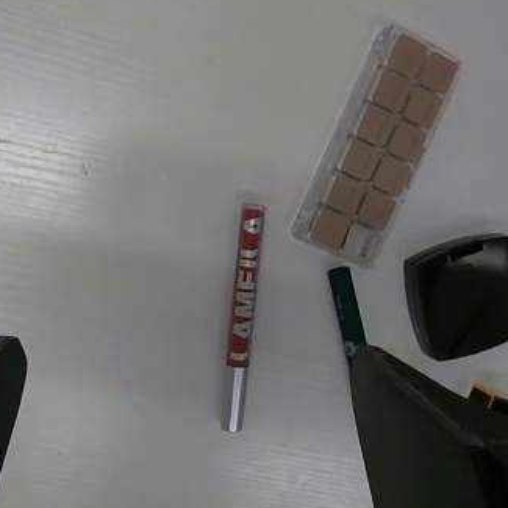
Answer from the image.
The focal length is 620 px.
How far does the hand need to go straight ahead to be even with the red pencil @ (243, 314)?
0.125 m
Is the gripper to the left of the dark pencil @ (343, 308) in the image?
yep
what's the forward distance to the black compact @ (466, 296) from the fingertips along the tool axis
0.142 m
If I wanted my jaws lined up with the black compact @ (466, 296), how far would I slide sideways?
right 0.156 m
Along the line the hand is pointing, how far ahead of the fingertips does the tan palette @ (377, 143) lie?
0.198 m
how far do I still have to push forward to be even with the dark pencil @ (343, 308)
0.136 m
